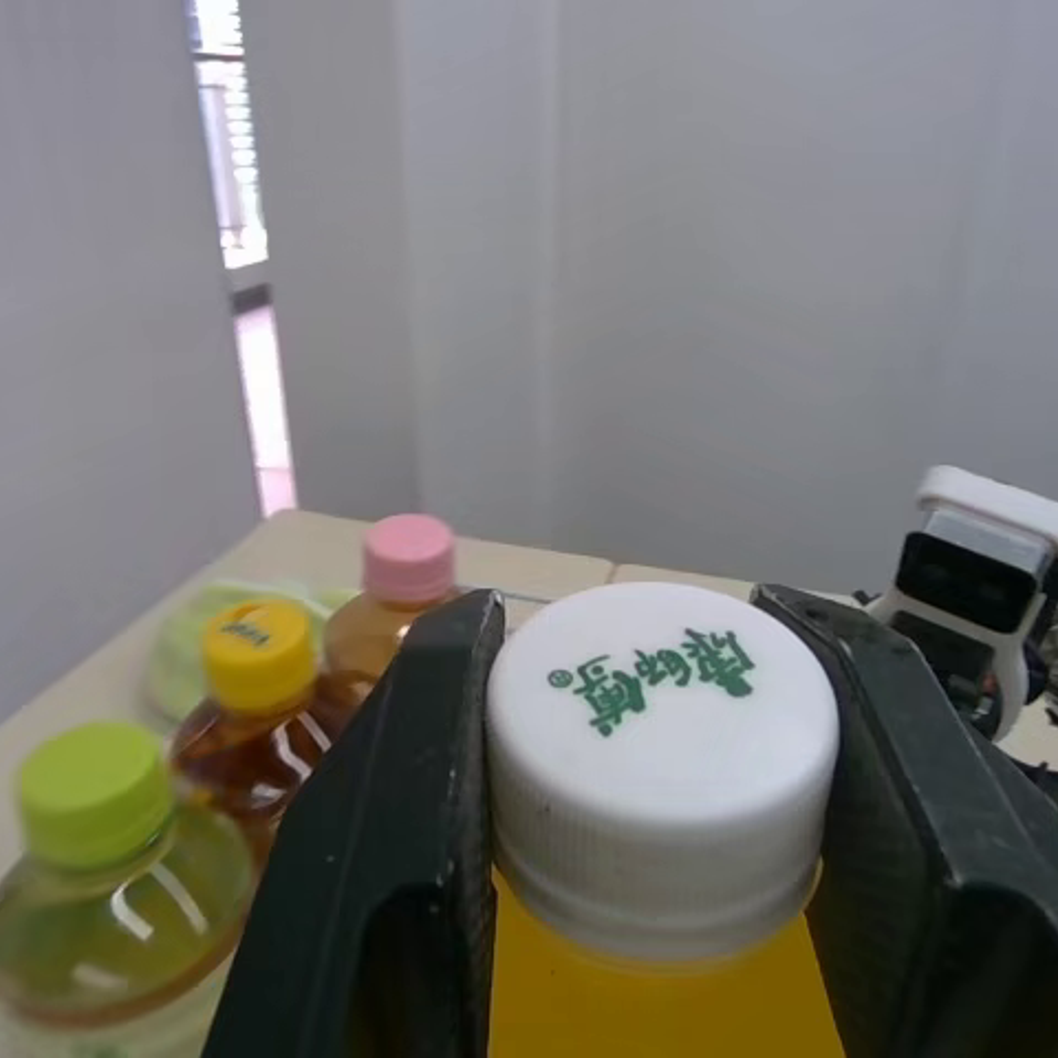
Prompt: Distance between the pink-capped bottle at x=406, y=545 and the cap at x=666, y=721 please
Use centimetres. Use a full sentence.
Response: The direct distance between the pink-capped bottle at x=406, y=545 and the cap at x=666, y=721 works out to 22.0 cm.

Prompt: would the cap at x=666, y=721 be more than 5.8 cm across
Response: No.

Prompt: what depth is the pink-capped bottle at
Use centimetres. Use a full sentence.
Response: In camera coordinates, the pink-capped bottle has a depth of 28.4 cm.

Prompt: distance from camera to the cap at x=666, y=721 (centimetres)? Use a full sentence.
Response: The z-distance from the camera to the cap at x=666, y=721 is 7.3 cm.

